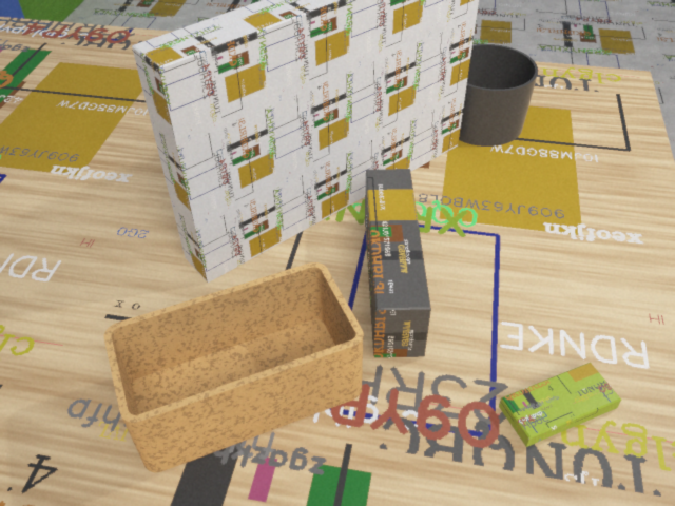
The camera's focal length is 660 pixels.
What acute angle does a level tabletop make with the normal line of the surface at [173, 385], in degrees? 90 deg
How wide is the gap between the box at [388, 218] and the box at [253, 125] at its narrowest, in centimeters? 1.7 cm
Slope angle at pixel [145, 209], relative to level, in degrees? 0 deg
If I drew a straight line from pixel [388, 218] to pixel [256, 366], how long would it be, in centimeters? 11.6 cm
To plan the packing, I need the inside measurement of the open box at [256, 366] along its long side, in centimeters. 11.3 cm
